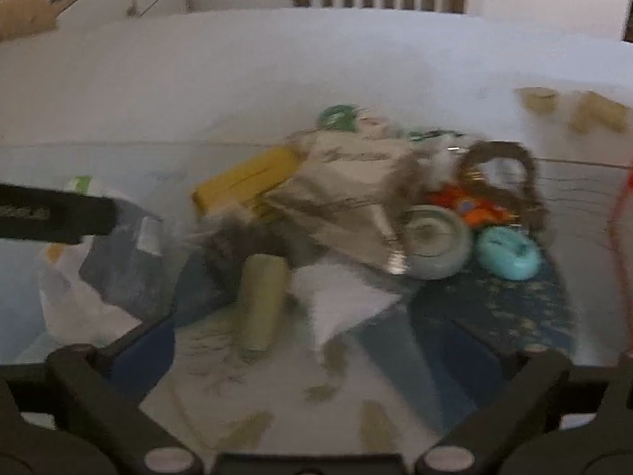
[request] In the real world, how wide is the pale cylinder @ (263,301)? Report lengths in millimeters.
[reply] Approx. 28 millimeters.
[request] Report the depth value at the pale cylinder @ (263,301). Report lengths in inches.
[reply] Approx. 9.6 inches.
